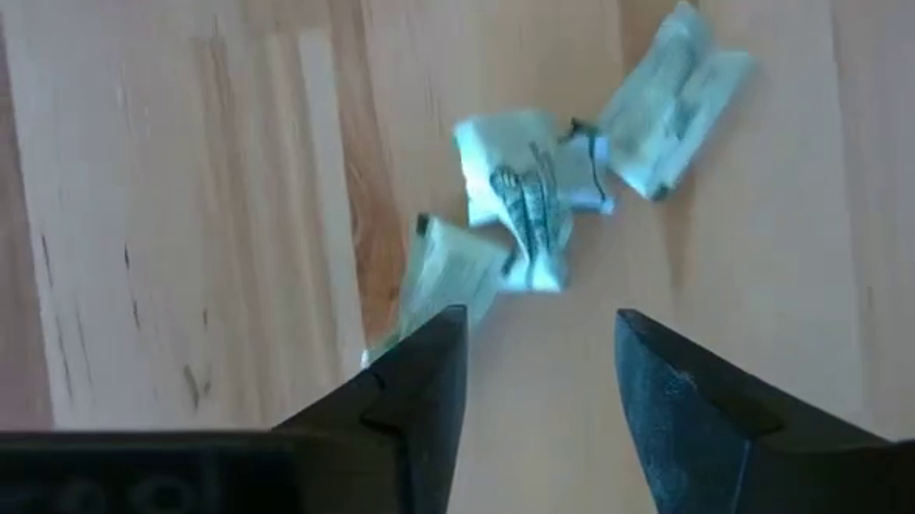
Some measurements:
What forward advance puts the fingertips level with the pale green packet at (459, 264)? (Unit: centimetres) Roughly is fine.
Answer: It's 5 centimetres.
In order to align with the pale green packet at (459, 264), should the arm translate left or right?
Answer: My answer: left.
